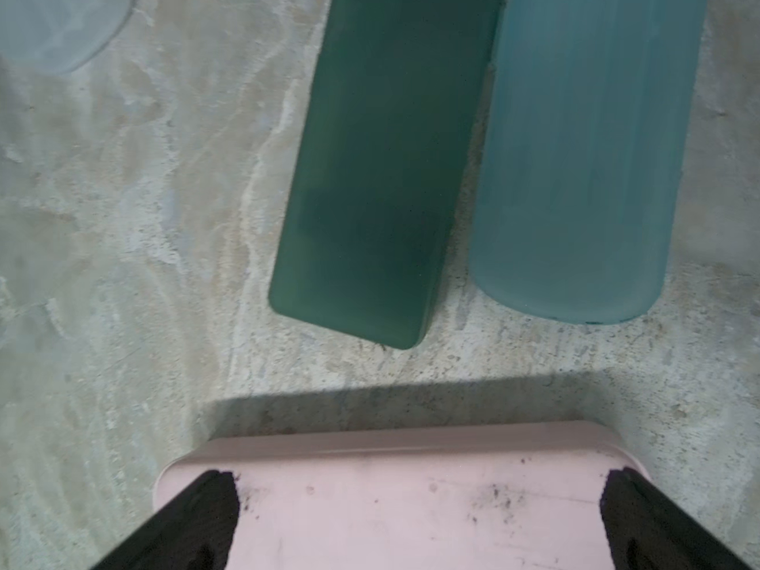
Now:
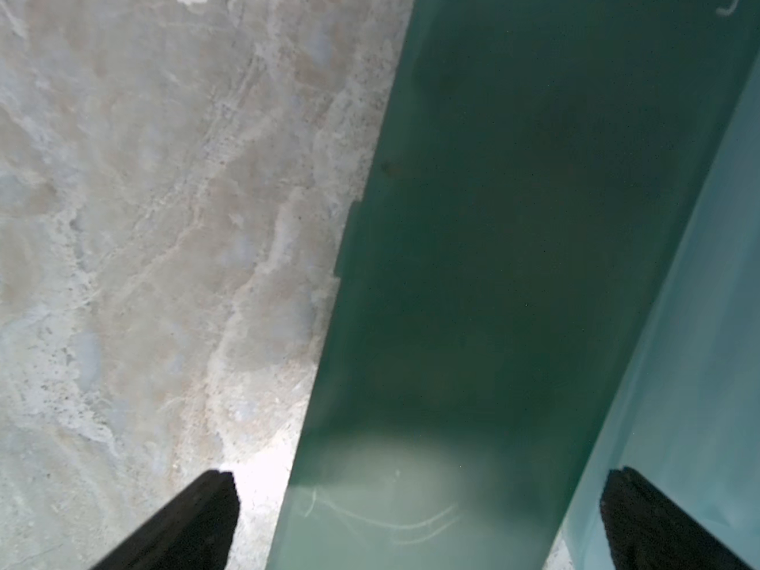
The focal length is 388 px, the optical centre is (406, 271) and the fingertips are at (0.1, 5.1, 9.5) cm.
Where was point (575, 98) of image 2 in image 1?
out of view
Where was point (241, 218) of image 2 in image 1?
[263, 103]
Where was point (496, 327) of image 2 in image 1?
[400, 110]
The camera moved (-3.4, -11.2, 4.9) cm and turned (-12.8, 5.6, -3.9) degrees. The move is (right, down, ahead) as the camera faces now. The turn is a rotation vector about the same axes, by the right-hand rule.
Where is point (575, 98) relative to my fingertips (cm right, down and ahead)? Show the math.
Same point in image 1: out of view, so can't triangulate
Estimated depth: about 8.7 cm
Right of the camera: about 3.8 cm
Down from the camera: about -3.6 cm
Offset = (right, down, depth) - fingertips = (3.8, -3.6, 8.7) - (0.1, 5.1, 9.5) = (3.7, -8.7, -0.8) cm
Between the fingers? no
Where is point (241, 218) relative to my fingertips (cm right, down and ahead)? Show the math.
Same point in image 1: (263, 103)
Lens distortion: small
Corrected for the turn = (263, 103) rotated by (12.8, -5.6, 3.9) degrees = (211, -38)
Disparity in y = -38 - 218 = -256 px
Pixels from centre = -38 - 271 = -309 px
Depth = (focal length * move down - pixels from centre * move ahead) / disparity = (388 * (-11.2) - (-309) * 4.9) / (-256) = (-4345.6 - (-1514.1)) / (-256) = -2831.5 / (-256) = 11.1 cm
Right of the camera = (x - centre x) * depth / focal length = (241 - 406) * 11.1 / 388 = -4.7 cm
Down from the camera = (y - centre y) * depth / focal length = (218 - 271) * 11.1 / 388 = -1.5 cm
Offset = (right, down, depth) - fingertips = (-4.7, -1.5, 11.1) - (0.1, 5.1, 9.5) = (-4.8, -6.6, 1.6) cm
Between the fingers? no
